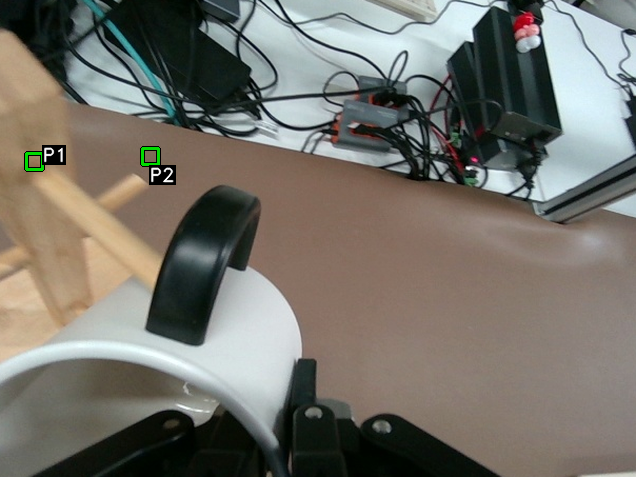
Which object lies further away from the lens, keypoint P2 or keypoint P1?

keypoint P2

